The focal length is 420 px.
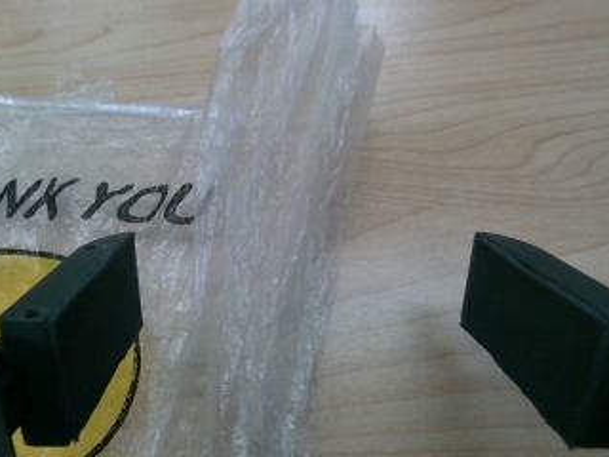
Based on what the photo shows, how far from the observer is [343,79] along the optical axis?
0.152 meters

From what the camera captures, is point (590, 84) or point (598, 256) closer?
point (598, 256)

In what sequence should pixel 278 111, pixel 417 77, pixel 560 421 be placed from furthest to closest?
pixel 417 77 > pixel 278 111 > pixel 560 421

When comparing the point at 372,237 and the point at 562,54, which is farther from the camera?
the point at 562,54

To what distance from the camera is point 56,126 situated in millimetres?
155

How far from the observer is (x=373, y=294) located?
0.124 meters

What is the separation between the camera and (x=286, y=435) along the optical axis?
10.8 cm

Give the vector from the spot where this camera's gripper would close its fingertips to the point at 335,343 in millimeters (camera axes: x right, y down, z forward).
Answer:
(10, 26, 5)

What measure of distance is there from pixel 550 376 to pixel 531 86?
12.1cm

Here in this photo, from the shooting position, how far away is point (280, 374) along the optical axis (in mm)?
114

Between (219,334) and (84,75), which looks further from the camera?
(84,75)

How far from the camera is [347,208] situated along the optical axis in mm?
137

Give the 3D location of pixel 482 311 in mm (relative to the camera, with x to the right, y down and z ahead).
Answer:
(37, 17, 91)

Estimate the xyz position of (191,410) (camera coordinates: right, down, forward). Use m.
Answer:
(-0.031, 0.050, 0.110)

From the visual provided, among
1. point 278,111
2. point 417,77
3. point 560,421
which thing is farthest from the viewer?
point 417,77

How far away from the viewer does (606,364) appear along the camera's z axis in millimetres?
66

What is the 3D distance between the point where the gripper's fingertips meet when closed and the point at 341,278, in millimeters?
20

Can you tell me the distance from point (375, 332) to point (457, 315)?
0.024 metres

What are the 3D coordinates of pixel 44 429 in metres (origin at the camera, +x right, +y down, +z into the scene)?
(-0.041, 0.031, 0.061)

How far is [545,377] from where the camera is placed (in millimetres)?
75

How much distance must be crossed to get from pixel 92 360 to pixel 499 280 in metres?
0.078

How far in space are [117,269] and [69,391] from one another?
0.082ft

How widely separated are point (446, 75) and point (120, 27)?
143 millimetres

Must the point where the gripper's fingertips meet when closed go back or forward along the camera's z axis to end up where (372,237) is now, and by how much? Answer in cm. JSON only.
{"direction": "forward", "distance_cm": 2.0}

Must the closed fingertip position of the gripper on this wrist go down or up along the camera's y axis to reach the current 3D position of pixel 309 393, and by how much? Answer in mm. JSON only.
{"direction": "down", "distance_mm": 38}

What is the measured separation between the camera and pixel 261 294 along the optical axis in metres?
0.124

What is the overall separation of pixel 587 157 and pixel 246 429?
13.7 centimetres
